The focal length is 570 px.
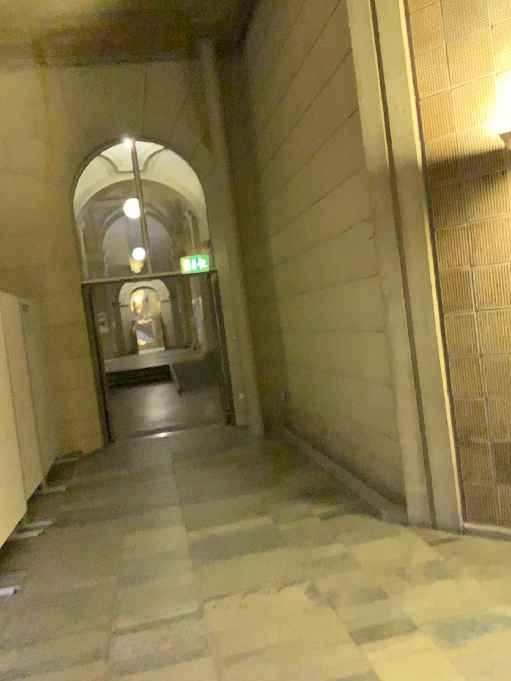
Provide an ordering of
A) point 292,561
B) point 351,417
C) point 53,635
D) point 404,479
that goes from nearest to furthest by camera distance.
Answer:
1. point 53,635
2. point 292,561
3. point 404,479
4. point 351,417

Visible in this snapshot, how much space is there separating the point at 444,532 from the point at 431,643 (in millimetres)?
1159

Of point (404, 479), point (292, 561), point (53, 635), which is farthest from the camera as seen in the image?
point (404, 479)

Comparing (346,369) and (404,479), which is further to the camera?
(346,369)

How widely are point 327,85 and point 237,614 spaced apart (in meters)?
3.87

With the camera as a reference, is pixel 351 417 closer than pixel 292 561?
No

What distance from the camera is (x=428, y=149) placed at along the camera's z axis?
3.33 m

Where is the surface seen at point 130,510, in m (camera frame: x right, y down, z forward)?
(-1.00, 1.43, 4.58)

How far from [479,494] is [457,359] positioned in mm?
807

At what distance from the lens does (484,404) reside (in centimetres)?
326

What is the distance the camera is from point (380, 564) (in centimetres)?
315

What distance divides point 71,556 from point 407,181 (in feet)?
10.6

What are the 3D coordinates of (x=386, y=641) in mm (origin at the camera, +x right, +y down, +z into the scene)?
(562, 1315, 2426)

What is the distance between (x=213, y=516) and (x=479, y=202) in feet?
9.33

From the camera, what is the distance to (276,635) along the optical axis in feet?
8.41

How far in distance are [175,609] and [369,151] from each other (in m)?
2.84

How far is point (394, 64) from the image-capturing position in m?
3.36

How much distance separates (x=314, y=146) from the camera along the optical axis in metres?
4.97

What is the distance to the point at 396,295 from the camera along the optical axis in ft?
11.5

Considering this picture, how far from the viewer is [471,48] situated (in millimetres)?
3115

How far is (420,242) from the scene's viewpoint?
338 cm

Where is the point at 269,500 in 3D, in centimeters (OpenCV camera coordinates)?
(12, 133, 451)

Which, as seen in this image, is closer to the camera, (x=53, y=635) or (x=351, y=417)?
(x=53, y=635)
